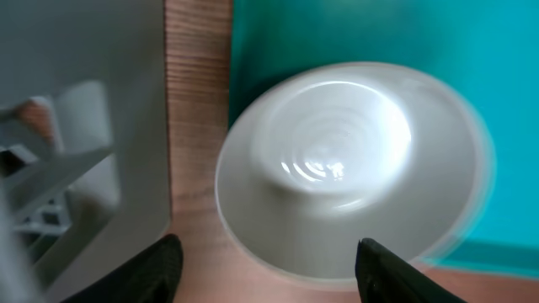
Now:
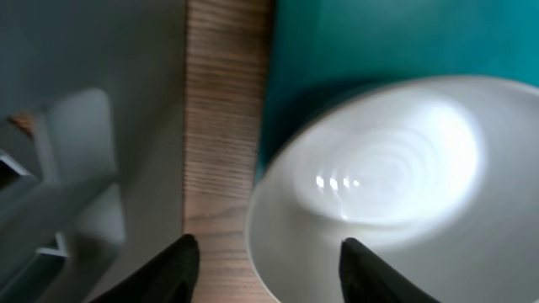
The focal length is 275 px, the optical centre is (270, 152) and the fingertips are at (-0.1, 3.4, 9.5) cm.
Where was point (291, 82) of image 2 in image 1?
[252, 74]
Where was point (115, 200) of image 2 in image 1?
[111, 168]
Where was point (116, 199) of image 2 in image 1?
[112, 167]
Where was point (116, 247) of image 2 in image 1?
[112, 209]
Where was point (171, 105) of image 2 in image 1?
[153, 96]
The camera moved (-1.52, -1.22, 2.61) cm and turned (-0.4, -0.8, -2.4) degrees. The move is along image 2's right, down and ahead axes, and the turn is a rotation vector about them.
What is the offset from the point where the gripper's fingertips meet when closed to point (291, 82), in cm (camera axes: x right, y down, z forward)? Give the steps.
In image 1: (252, 74)
Lens distortion: small
Corrected for the turn = (252, 74) rotated by (0.4, 0.8, 2.4) degrees = (259, 71)
Shift in x = 259 - 291 = -32 px
Pixels from centre = 259 - 270 = -11 px
Depth = (focal length * move right - pixels from centre * move ahead) / shift = (275 * (-1.52) - (-11) * 2.61) / (-32) = (-418 - (-28.71)) / (-32) = -389.29 / (-32) = 12.2 cm
Right of the camera = (x - centre x) * depth / focal length = (291 - 270) * 12.2 / 275 = 0.9 cm
Down from the camera = (y - centre y) * depth / focal length = (82 - 152) * 12.2 / 275 = -3.1 cm
From the fingertips = (right, down, depth) - fingertips = (0.9, -3.1, 12.2) - (-0.1, 3.4, 9.5) = (1.0, -6.5, 2.7) cm
Between the fingers? no
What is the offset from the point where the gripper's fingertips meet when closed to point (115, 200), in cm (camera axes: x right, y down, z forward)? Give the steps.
In image 1: (111, 168)
Lens distortion: small
Corrected for the turn = (111, 168) rotated by (0.4, 0.8, 2.4) degrees = (116, 159)
Shift in y = 159 - 200 = -41 px
Pixels from centre = 159 - 152 = 7 px
Depth = (focal length * move down - pixels from centre * move ahead) / shift = (275 * (-1.22) - 7 * 2.61) / (-41) = (-335.5 - 18.27) / (-41) = -353.77 / (-41) = 8.6 cm
Right of the camera = (x - centre x) * depth / focal length = (115 - 270) * 8.6 / 275 = -4.8 cm
Down from the camera = (y - centre y) * depth / focal length = (200 - 152) * 8.6 / 275 = 1.5 cm
From the fingertips = (right, down, depth) - fingertips = (-4.8, 1.5, 8.6) - (-0.1, 3.4, 9.5) = (-4.7, -1.9, -0.9) cm
Between the fingers? no
